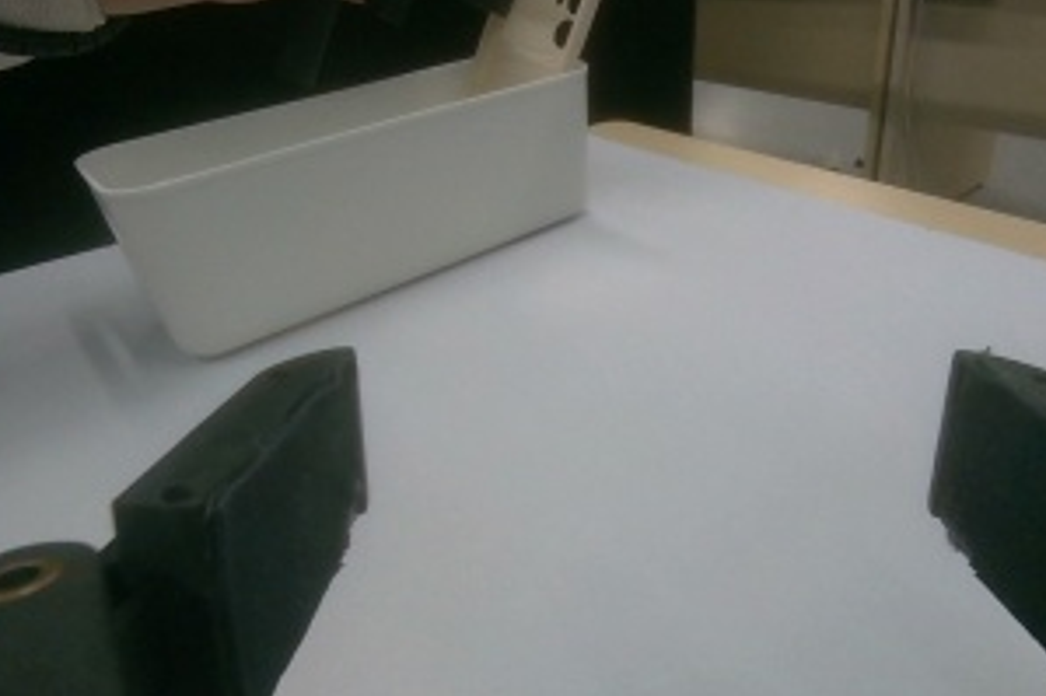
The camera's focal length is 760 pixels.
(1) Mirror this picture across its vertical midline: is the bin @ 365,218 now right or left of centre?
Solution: Right
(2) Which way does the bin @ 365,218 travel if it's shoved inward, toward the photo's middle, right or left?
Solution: Right
